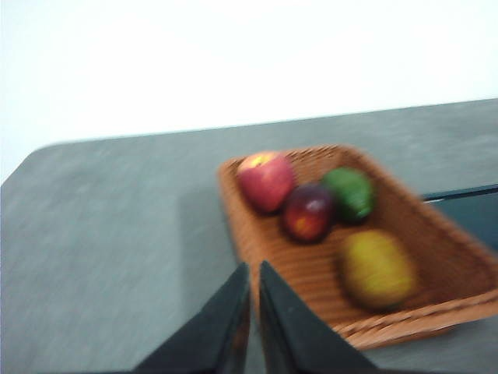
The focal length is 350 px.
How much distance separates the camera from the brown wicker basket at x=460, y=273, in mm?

It's about 296 millimetres away.

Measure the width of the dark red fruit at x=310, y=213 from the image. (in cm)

5.2 centimetres

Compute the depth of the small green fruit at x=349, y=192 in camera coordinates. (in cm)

It's roughly 38.9 centimetres from the lens.

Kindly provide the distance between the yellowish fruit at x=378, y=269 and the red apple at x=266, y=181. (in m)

That's roughly 0.161 metres.

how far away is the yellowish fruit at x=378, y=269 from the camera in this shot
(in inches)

Estimated at 11.3 inches.

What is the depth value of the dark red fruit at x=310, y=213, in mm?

359 millimetres from the camera.

